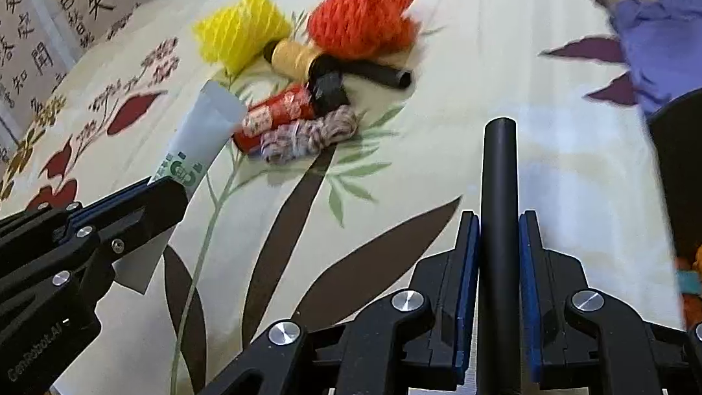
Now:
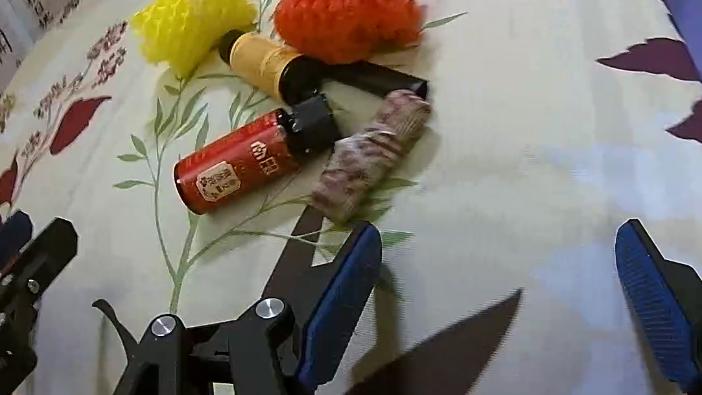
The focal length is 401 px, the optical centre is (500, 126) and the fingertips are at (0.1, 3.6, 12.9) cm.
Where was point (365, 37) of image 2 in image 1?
[370, 40]
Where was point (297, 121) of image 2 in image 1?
[318, 91]
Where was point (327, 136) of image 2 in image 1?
[338, 102]
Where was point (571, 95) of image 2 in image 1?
[515, 76]
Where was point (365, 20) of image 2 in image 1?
[370, 27]
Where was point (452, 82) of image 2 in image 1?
[431, 71]
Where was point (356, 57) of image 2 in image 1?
[363, 54]
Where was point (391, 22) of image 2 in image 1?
[389, 30]
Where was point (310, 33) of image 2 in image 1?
[331, 35]
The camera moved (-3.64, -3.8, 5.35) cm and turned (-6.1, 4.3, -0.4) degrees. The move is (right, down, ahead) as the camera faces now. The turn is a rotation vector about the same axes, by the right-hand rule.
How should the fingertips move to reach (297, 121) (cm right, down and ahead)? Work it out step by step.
Same point in image 1: (318, 91)
Lens distortion: large, but it has little effect on this depth
Corrected for the turn = (318, 91) rotated by (6.1, -4.3, 0.4) degrees = (278, 44)
Disparity in y = 44 − 121 = -77 px
Pixels from centre = 44 − 126 = -82 px
Depth = (focal length × move down − pixels from centre × move ahead) / disparity = (401 × (-3.8) − (-82) × 5.35) / (-77) = (-1523.8 − (-438.7)) / (-77) = -1085.1 / (-77) = 14.1 cm
Right of the camera ≈ -7.9 cm
Down from the camera ≈ -0.2 cm
From the fingertips = (right, down, depth) − fingertips = (-7.9, -0.2, 14.1) − (0.1, 3.6, 12.9) = (-8.0, -3.8, 1.2) cm
Would the fingertips close on that exact spot? no
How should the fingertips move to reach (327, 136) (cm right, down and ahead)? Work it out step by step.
Same point in image 1: (338, 102)
Lens distortion: small
Corrected for the turn = (338, 102) rotated by (6.1, -4.3, 0.4) degrees = (300, 56)
Disparity in y = 56 − 136 = -80 px
Pixels from centre = 56 − 126 = -70 px
Depth = (focal length × move down − pixels from centre × move ahead) / disparity = (401 × (-3.8) − (-70) × 5.35) / (-80) = (-1523.8 − (-374.5)) / (-80) = -1149.3 / (-80) = 14.4 cm
Right of the camera ≈ -6.7 cm
Down from the camera ≈ 0.4 cm
From the fingertips = (right, down, depth) − fingertips = (-6.7, 0.4, 14.4) − (0.1, 3.6, 12.9) = (-6.8, -3.2, 1.5) cm
Would the fingertips close on that exact spot? no
